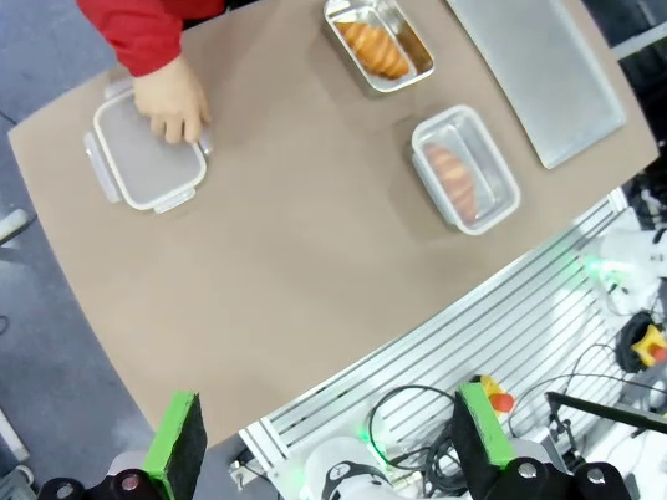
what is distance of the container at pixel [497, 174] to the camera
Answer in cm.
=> Approx. 70.5 cm.
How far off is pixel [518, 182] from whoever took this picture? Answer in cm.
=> Approx. 76.2 cm.
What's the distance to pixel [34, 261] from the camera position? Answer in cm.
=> Approx. 129.4 cm.
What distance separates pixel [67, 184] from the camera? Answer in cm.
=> Approx. 59.9 cm.
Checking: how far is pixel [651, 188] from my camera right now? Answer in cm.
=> Approx. 180.2 cm.
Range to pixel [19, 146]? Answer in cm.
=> Approx. 58.3 cm.
